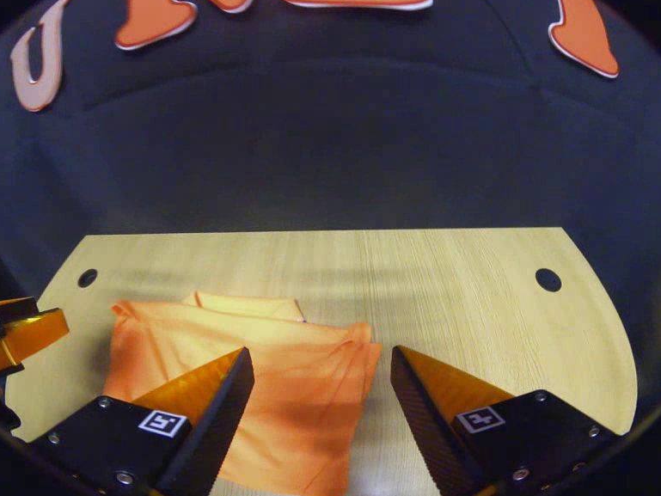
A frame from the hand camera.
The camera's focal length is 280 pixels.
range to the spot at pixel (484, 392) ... 87 mm
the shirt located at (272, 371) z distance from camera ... 267 mm
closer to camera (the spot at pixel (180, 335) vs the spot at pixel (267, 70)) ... The spot at pixel (267, 70)
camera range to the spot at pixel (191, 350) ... 278 mm
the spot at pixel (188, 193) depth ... 394 mm
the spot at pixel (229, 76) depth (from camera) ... 239 mm
